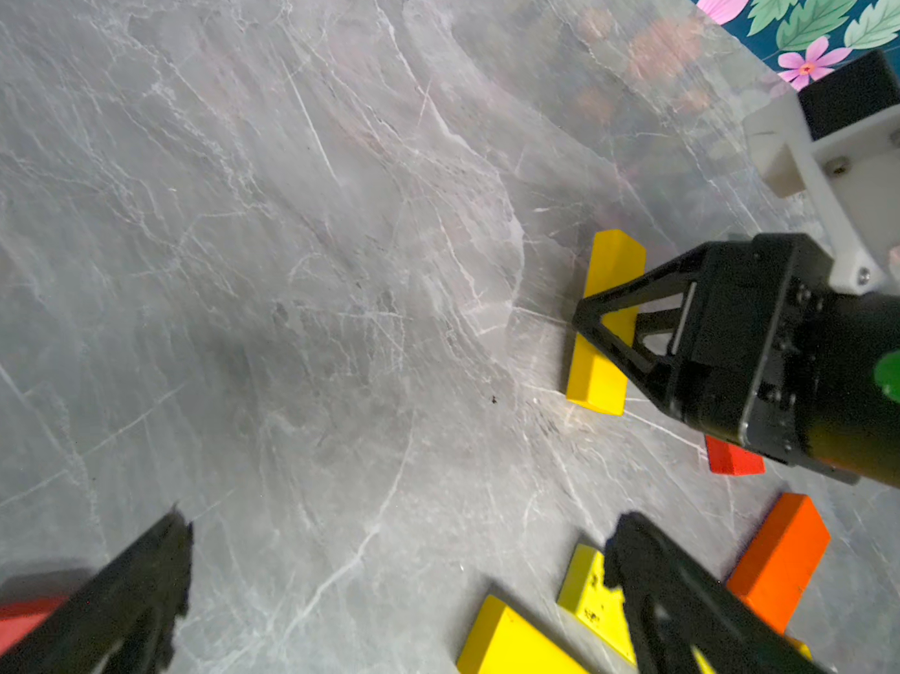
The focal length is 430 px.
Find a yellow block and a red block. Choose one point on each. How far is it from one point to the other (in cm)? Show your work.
Yellow block: at (597, 384), depth ≈ 22.2 cm
Red block: at (739, 465), depth ≈ 25.5 cm
Gap across the image ≈ 11.1 cm
Depth gap = 25.5 − 22.2 = 3.3 cm
Straight-line distance = √(gap across the image² + depth gap²) = √(11.1² + 3.3²) = 11.6 cm
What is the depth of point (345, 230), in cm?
20.8
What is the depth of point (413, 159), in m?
0.234
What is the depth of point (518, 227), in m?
0.251
